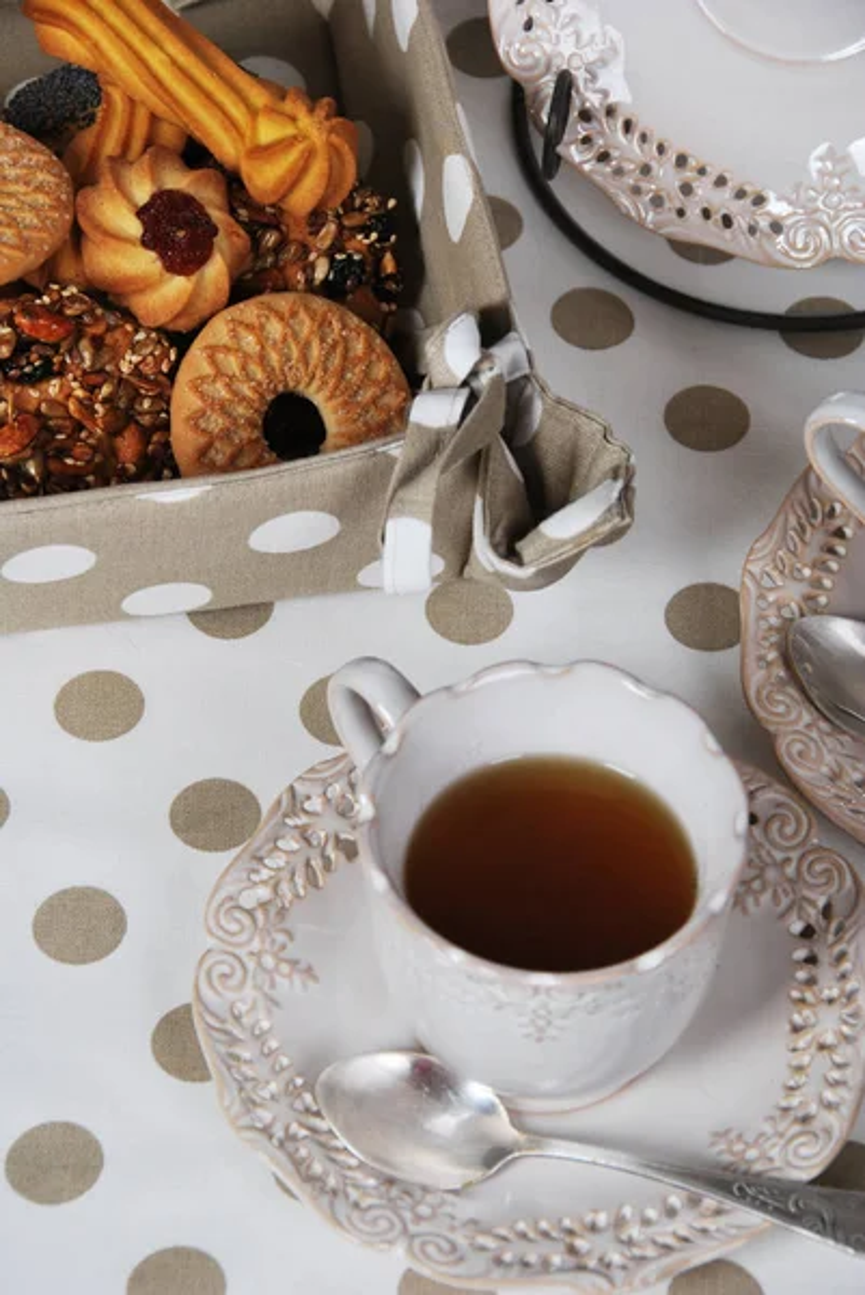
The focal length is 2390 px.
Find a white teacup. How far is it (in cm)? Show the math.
Position in the image: (507, 1000)
Edge pixels: (482, 672), (602, 1095)
Apparent size = sqrt((602 - 482)^2 + (1095 - 672)^2) = 440 px
Physical size ≈ 9.2 cm
Depth = focal length * physical size / apparent size = 2390 * 9.2 / 440 = 50.0 cm
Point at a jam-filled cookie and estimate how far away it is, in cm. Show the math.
Position in the image: (162, 238)
Edge pixels: (108, 160), (210, 316)
Apparent size = sqrt((210 - 108)^2 + (316 - 160)^2) = 186 px
Physical size ≈ 4.8 cm
Depth = focal length * physical size / apparent size = 2390 * 4.8 / 186 = 61.7 cm
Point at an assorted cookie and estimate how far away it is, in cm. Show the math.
Position in the image: (290, 376)
Edge pixels: (171, 413), (395, 359)
Apparent size = sqrt((395 - 171)^2 + (413 - 359)^2) = 230 px
Physical size ≈ 5.8 cm
Depth = focal length * physical size / apparent size = 2390 * 5.8 / 230 = 60.3 cm
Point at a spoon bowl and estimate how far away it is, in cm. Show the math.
Position in the image: (423, 1110)
Edge pixels: (318, 1082), (512, 1153)
Apparent size = sqrt((512 - 318)^2 + (1153 - 1082)^2) = 207 px
Physical size ≈ 4.4 cm
Depth = focal length * physical size / apparent size = 2390 * 4.4 / 207 = 50.8 cm
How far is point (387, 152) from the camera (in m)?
0.666
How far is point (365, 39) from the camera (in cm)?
66.4
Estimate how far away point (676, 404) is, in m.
0.641
